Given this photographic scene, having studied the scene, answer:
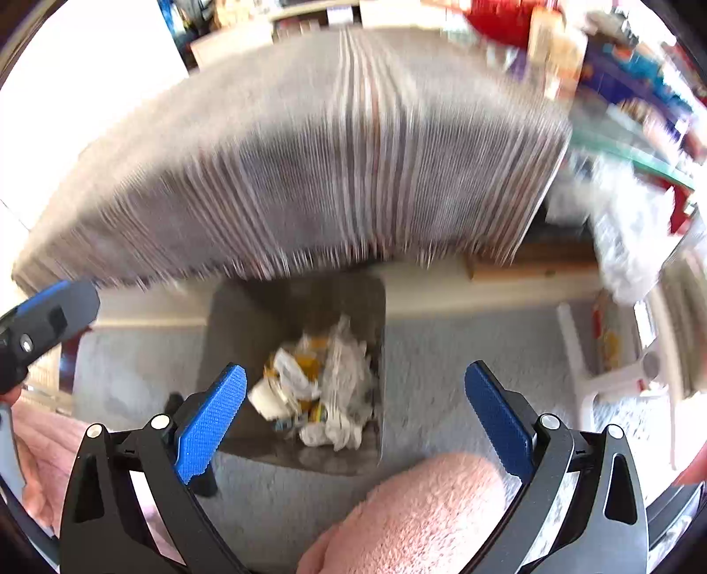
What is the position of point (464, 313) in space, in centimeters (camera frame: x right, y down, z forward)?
(20.4, 4.3, 46.6)

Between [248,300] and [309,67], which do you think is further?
[248,300]

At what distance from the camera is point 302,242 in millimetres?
247

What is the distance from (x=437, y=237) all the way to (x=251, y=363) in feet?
0.925

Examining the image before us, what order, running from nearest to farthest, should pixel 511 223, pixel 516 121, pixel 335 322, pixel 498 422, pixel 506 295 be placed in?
pixel 498 422 < pixel 516 121 < pixel 511 223 < pixel 335 322 < pixel 506 295

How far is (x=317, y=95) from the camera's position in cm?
16.5

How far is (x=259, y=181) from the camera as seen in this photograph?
0.579 ft

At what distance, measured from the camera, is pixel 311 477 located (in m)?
0.373

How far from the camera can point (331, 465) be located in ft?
0.660

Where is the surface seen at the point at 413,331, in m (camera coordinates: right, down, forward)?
(0.106, 0.073, 0.467)

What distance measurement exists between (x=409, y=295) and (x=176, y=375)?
1.663 feet

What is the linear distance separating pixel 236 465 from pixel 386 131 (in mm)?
541

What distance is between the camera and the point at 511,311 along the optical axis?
17.92 inches

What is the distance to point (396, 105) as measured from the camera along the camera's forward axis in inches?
5.59

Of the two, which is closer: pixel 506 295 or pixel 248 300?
pixel 248 300

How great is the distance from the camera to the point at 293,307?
0.361 metres

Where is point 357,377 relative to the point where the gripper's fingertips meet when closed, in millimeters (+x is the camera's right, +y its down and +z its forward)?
(4, 77, 213)

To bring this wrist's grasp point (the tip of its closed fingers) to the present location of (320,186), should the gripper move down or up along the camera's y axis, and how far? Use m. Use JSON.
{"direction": "up", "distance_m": 0.111}

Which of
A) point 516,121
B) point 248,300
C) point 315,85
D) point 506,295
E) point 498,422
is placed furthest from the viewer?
point 506,295

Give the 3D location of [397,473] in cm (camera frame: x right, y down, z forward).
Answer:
(7.1, 29.8, 36.6)

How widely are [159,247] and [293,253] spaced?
0.148 meters

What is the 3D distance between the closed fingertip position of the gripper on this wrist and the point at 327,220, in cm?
13.2

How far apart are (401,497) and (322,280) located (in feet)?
0.926

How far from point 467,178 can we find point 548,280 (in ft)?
1.306

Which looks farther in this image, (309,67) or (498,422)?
(309,67)

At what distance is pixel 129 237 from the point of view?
0.208 m

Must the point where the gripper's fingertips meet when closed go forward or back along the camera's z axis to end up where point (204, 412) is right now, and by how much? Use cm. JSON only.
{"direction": "back", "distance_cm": 5.3}
